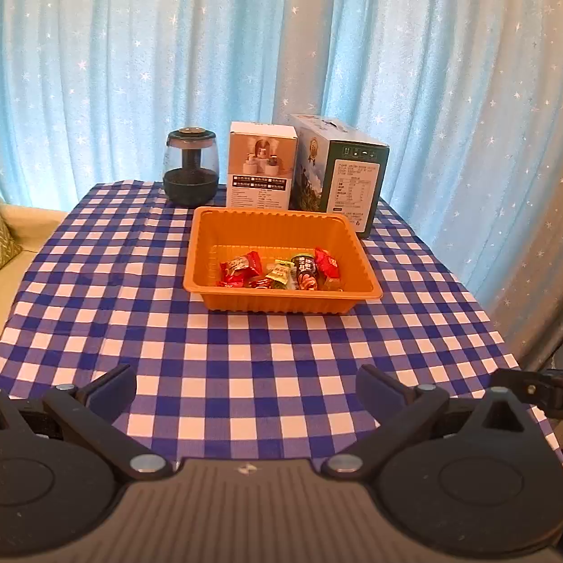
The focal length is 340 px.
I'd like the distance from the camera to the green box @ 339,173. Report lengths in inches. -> 22.9 in.
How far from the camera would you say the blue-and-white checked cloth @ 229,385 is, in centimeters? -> 38.9 cm.
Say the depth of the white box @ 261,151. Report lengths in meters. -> 0.632 m.
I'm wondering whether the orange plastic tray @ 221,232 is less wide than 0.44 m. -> Yes.
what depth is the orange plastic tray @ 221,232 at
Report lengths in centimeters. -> 59.2 cm.
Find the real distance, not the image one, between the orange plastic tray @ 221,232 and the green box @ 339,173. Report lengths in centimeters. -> 24.4 cm.
